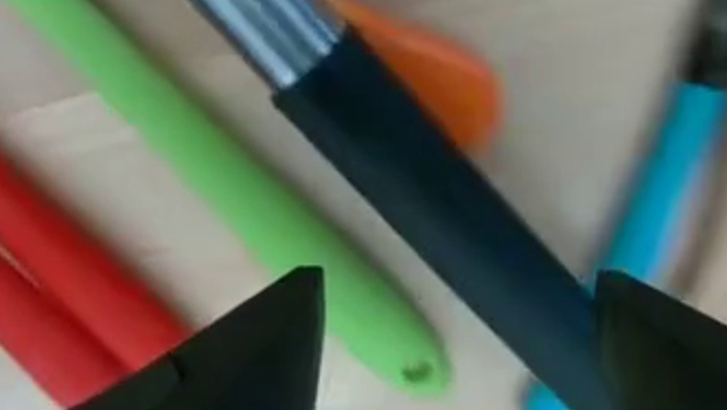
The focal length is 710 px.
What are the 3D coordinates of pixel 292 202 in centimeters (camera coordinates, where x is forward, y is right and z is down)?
(15.2, -1.5, -0.1)

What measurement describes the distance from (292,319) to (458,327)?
95mm

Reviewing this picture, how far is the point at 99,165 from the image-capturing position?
5.90 inches

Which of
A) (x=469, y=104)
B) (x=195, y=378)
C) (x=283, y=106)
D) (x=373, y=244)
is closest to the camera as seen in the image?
(x=195, y=378)

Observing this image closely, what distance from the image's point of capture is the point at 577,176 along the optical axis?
15.3 centimetres

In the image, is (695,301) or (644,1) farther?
(695,301)

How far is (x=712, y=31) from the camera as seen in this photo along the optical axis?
13.5 centimetres

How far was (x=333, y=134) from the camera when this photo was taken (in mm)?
120

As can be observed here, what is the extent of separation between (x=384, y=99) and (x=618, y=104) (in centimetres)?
5.5

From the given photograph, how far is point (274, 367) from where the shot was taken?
78 mm

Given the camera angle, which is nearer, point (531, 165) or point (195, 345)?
point (195, 345)

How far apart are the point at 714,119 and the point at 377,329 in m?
0.087

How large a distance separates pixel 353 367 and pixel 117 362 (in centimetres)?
5.6

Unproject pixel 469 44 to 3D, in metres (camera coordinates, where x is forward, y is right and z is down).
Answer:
(0.138, 0.021, -0.031)

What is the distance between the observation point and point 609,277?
0.102 metres

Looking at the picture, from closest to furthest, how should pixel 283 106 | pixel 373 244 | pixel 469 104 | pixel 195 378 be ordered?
1. pixel 195 378
2. pixel 283 106
3. pixel 469 104
4. pixel 373 244

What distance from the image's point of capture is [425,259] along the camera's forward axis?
0.442 feet

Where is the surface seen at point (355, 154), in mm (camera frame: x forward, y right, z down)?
(122, -1, -9)

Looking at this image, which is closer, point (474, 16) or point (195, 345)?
point (195, 345)

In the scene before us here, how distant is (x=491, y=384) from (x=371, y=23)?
101 millimetres

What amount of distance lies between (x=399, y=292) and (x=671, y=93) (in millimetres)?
74

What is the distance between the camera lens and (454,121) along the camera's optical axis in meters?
0.142

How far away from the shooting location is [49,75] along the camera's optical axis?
140 mm
